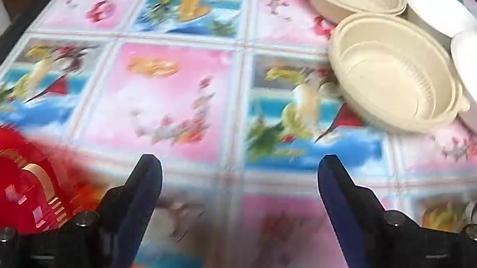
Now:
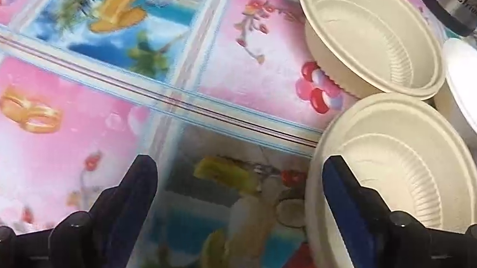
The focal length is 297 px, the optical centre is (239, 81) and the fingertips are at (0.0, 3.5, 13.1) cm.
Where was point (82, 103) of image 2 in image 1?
[188, 56]
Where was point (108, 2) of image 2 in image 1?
[183, 6]
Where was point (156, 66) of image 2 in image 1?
[228, 32]
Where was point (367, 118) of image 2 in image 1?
[355, 27]
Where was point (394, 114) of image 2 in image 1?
[372, 24]
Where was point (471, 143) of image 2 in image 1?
[438, 37]
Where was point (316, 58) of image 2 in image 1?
[320, 12]
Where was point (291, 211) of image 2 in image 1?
[329, 89]
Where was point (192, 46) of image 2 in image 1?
[245, 19]
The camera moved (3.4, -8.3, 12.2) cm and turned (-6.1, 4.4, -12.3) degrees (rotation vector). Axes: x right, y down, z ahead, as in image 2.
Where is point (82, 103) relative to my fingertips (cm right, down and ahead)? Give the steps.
Match in image 1: (188, 56)
Lens distortion: noticeable, but triangulation still works here
Without the rotation = (188, 56) rotated by (6.1, -4.4, 12.3) degrees = (173, 10)
Shift in y = 10 - 103 = -93 px
Pixels from centre = 10 - 81 = -71 px
Depth = (focal length * move down - pixels from centre * move ahead) / shift = (297 * (-8.3) - (-71) * 12.2) / (-93) = (-2465.1 - (-866.2)) / (-93) = -1598.9 / (-93) = 17.2 cm
Right of the camera ~ -10.2 cm
Down from the camera ~ 1.4 cm
Offset = (right, down, depth) - fingertips = (-10.2, 1.4, 17.2) - (0.0, 3.5, 13.1) = (-10.2, -2.1, 4.1) cm
Is that point where the fingertips would close? no
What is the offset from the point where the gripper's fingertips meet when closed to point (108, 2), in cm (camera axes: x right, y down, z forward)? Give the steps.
Match in image 1: (183, 6)
Lens distortion: too large to triangulate
Estimated depth ~ 21.6 cm
Right of the camera ~ -10.5 cm
Down from the camera ~ -6.3 cm
Offset = (right, down, depth) - fingertips = (-10.5, -6.3, 21.6) - (0.0, 3.5, 13.1) = (-10.5, -9.8, 8.5) cm
Is that point where the fingertips would close? no
